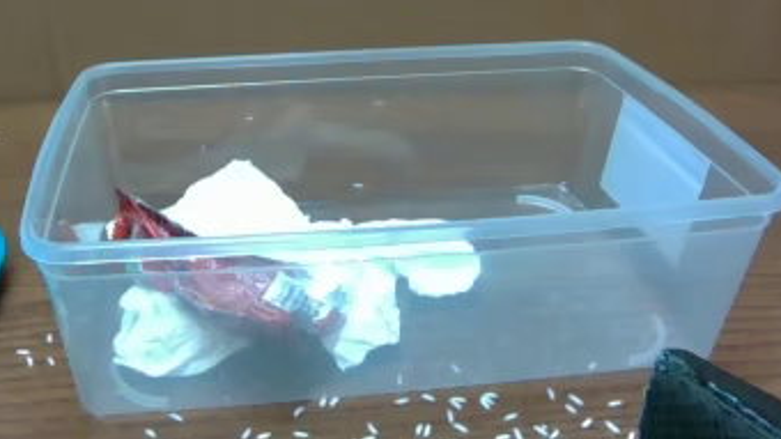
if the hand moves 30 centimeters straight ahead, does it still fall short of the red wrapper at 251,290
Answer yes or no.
no
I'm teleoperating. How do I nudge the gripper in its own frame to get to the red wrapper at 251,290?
1.3 centimeters left; 11.5 centimeters down; 16.8 centimeters forward
